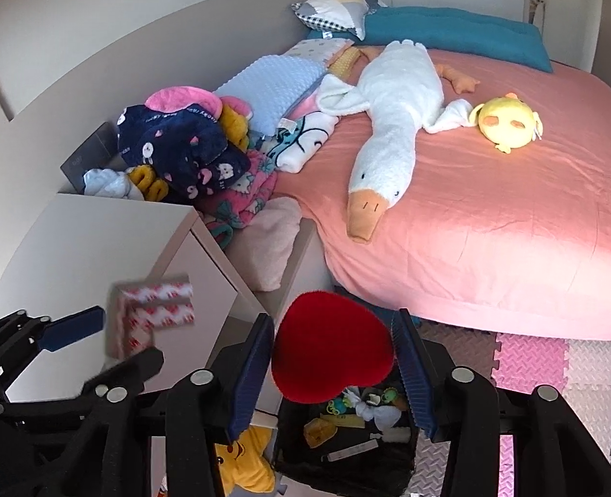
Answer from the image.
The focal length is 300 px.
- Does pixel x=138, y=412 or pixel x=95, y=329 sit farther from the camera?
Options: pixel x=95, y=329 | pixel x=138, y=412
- pixel x=95, y=329
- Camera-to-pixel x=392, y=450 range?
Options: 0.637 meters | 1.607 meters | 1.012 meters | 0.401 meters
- 0.637 meters
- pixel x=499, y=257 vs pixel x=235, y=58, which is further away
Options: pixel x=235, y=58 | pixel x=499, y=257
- pixel x=235, y=58
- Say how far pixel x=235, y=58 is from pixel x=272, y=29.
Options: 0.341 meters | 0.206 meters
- 0.341 meters
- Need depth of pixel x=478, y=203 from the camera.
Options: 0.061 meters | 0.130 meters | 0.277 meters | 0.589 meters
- 0.589 meters
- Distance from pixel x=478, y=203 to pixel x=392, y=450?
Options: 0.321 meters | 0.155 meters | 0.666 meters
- 0.666 meters
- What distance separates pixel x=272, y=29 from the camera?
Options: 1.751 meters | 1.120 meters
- 1.120 meters
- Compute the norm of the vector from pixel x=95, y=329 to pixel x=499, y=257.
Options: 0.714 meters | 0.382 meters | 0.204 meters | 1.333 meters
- 0.714 meters
